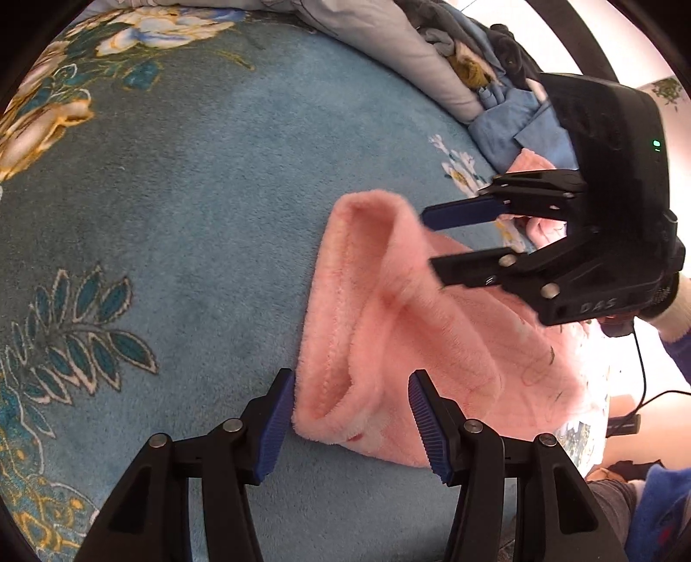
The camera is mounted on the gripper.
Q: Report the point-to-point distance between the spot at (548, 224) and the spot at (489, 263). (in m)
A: approx. 0.319 m
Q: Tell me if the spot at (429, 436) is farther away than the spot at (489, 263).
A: no
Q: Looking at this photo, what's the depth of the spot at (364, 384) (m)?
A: approx. 0.118 m
